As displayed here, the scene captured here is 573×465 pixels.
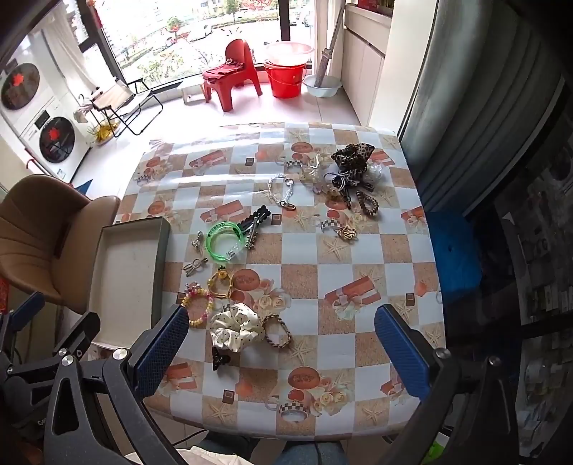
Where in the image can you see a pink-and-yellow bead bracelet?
(198, 308)

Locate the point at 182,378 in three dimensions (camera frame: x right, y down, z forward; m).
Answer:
(-0.180, 0.247, 0.320)

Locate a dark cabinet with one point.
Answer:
(537, 218)

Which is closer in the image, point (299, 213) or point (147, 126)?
point (299, 213)

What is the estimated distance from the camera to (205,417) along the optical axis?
0.929 feet

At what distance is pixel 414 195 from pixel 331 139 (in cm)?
25.6

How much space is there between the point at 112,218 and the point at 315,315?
2.562 feet

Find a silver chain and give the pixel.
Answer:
[281, 193]

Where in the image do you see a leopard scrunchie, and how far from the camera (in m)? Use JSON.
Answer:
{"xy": [353, 157], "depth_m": 0.442}

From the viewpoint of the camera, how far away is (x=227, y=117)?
4.861ft

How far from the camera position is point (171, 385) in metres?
0.311

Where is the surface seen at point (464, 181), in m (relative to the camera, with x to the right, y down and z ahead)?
(0.556, -0.191, 0.471)

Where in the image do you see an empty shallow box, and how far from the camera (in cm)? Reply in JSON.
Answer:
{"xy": [129, 272], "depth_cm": 40.6}

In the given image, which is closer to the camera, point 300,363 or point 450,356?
point 450,356

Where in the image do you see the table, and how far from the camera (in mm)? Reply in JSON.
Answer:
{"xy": [372, 250], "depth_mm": 402}

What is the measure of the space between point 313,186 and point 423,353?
1.437 ft

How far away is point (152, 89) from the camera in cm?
157.8

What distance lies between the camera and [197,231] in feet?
1.451

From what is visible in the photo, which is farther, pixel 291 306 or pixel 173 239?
pixel 173 239

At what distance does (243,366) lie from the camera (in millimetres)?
331

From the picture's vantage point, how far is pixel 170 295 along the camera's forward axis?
0.388 metres

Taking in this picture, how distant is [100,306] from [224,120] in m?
1.560

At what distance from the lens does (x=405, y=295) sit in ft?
1.188
